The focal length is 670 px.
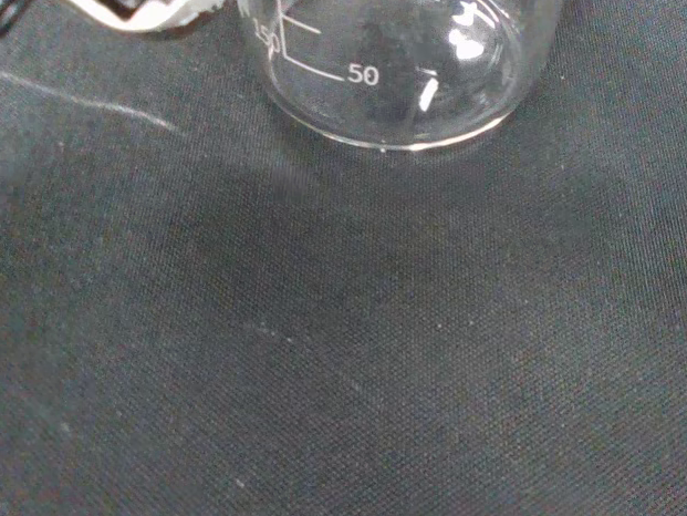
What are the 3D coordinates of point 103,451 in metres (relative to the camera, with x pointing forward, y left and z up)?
(0.110, 0.039, -0.031)

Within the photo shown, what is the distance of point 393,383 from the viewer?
0.117 meters

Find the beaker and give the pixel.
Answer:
[398, 66]

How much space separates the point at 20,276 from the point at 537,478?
0.097m

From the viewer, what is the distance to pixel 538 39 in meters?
0.136

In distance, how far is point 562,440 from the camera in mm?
113

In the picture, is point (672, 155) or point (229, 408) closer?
point (229, 408)

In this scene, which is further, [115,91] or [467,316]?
[115,91]

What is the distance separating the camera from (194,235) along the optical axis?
5.09 inches

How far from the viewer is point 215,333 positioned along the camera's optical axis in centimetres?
12.0

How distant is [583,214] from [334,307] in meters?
0.053

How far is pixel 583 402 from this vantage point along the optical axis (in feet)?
0.382

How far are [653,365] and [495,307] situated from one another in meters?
0.029

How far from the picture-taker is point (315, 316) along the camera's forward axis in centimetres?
12.2

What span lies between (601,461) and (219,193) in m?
0.084

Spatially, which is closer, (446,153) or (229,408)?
(229,408)

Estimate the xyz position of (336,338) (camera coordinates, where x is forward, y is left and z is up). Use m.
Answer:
(0.120, 0.001, -0.014)

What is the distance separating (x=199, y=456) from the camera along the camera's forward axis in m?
0.110
